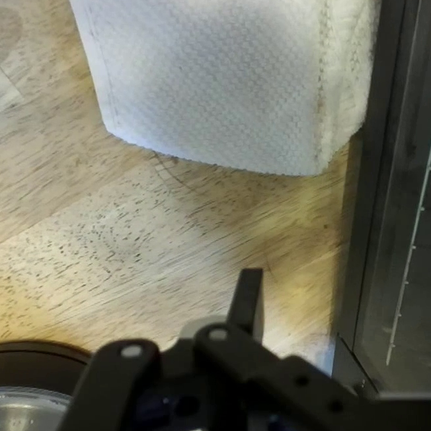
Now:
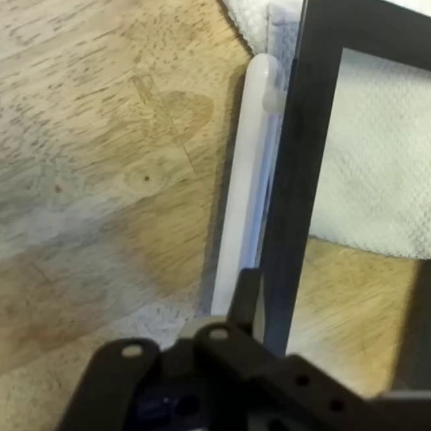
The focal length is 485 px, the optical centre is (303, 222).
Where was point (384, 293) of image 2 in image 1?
[282, 211]
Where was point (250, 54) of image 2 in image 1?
out of view
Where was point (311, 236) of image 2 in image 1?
[176, 158]
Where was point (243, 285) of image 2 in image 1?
on the gripper
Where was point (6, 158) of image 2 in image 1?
out of view
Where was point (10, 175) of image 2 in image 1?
out of view
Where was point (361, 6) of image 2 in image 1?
out of view
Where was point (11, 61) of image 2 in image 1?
out of view
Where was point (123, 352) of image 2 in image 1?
on the gripper
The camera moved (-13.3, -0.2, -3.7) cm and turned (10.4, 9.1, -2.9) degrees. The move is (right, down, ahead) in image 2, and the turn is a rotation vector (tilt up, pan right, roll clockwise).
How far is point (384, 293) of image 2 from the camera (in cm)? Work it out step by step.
Same point in image 1: (282, 211)
Lens distortion: small
With the camera's turn undone = (282, 211) rotated by (-10.4, -9.1, 2.9) degrees = (201, 297)
Disparity in x = 201 − 384 = -183 px
Pixels from centre = 201 − 303 = -102 px
Depth = (focal length × move right − pixels from centre × move ahead) ÷ disparity = (485 × (-13.3) − (-102) × (-3.7)) ÷ (-183) = (-6450.5 − 377.4) ÷ (-183) = -6827.9 ÷ (-183) = 37.3 cm
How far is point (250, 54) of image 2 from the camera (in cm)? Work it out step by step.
Same point in image 1: out of view, so can't triangulate
Estimated depth ≈ 28.2 cm
